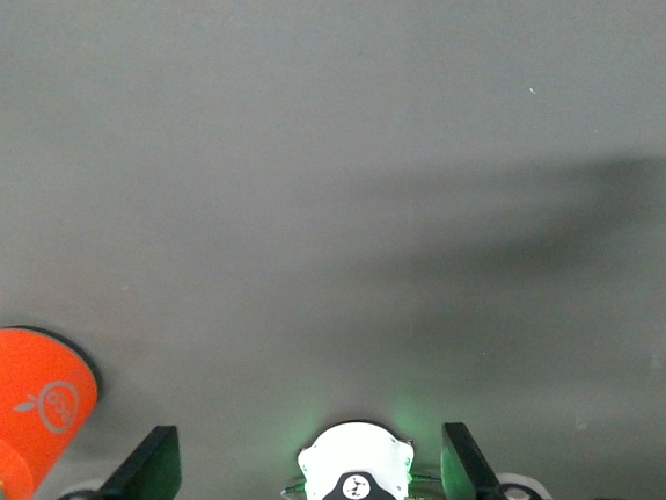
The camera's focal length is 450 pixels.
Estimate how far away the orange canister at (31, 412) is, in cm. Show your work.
Actual size ~ 21.3 cm
Opposite edges: (31, 328), (31, 495)
Size in pixels = 495 - 328 = 167 px
Distance from the camera = focal length * actual size / size in pixels = 450 * 21.3 / 167 = 57.4 cm
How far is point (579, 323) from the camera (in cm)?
62.9
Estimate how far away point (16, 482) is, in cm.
50.2
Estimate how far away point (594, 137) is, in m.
0.512
